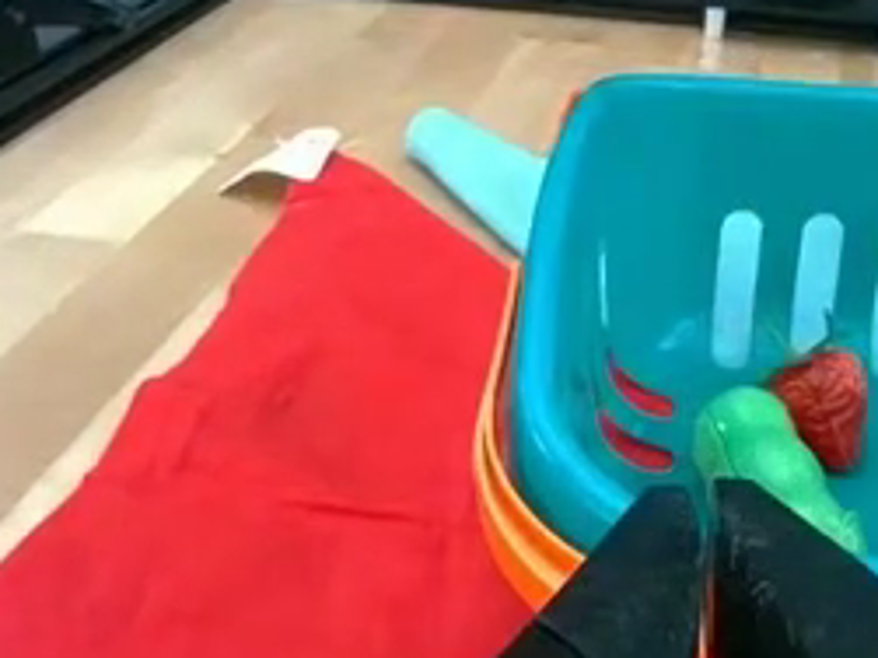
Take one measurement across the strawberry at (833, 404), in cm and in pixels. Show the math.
Actual span ≈ 3.0 cm
Edges: (803, 358), (860, 446)
Span in the image = √((860 − 803)² + (446 − 358)²) = 105 px
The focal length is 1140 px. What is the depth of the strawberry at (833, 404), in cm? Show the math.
Distance from the camera = focal length × actual span / span in the image = 1140 × 3.0 / 105 = 32.6 cm
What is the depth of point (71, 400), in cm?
34.1
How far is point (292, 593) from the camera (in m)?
0.278
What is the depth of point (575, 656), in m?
0.068
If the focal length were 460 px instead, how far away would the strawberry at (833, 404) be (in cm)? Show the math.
Distance from the camera = focal length × actual span / span in the image = 460 × 3.0 / 105 = 13.1 cm
